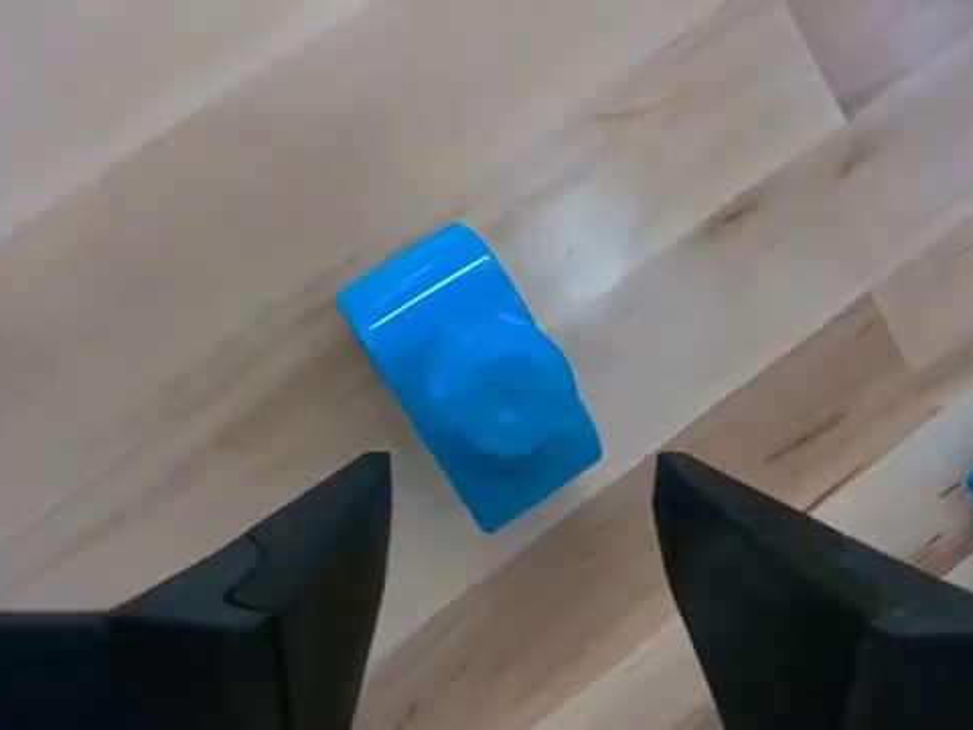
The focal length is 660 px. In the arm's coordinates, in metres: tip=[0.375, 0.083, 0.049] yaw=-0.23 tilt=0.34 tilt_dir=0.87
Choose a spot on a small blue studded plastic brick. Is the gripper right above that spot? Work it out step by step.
Small blue studded plastic brick: pixel (471, 376)
Spot straight below the gripper: (508, 464)
Offset right in the picture ≈ -0.007 m
Offset up in the picture ≈ 0.017 m
Picture right, in the arm's axes = (cos(yaw), sin(yaw)) = (cos(-0.23), sin(-0.23)) = (0.974, -0.228)
Picture up, in the arm's axes = (-sin(yaw), cos(yaw)) = (0.228, 0.974)
Move = offset right × picture right + offset up × picture up = -0.007 × (0.974, -0.228) + 0.017 × (0.228, 0.974) = (-0.003, 0.018) m
New position = tip + move = (0.375, 0.083) + (-0.003, 0.018) = (0.372, 0.101) m
Distance to move = √((-0.003)² + 0.018²) = 0.018 m
Lined up (within 0.02 m)? 0.018 < 0.02, so yes
